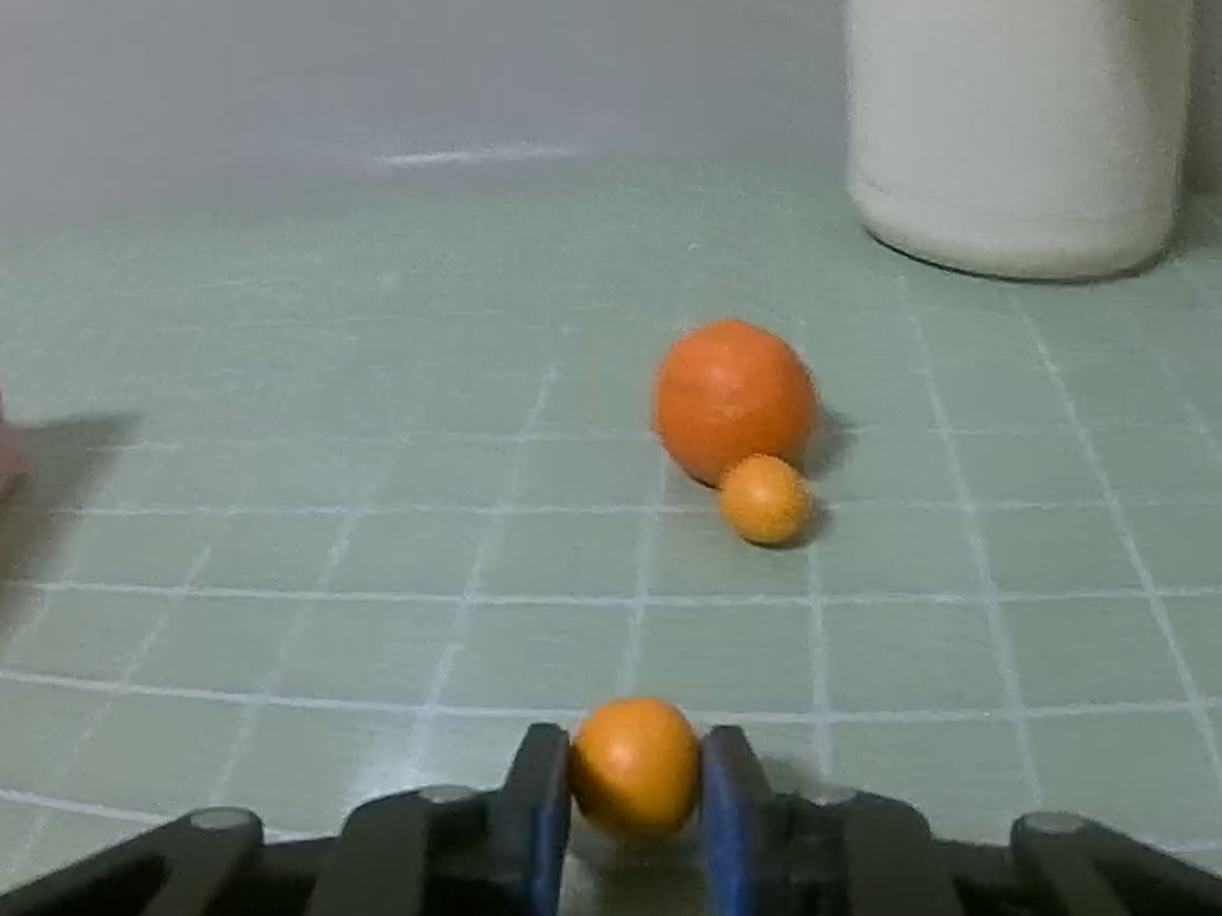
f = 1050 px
If the camera's far clipping plane were pulled steadily inward, which of the small kumquat at <766, 501> or the small orange fruit at <634, 763> would get clipped first? the small kumquat
If the camera were focused on the small kumquat at <766, 501>, would switching to the small orange fruit at <634, 763> mean focusing farther away? no
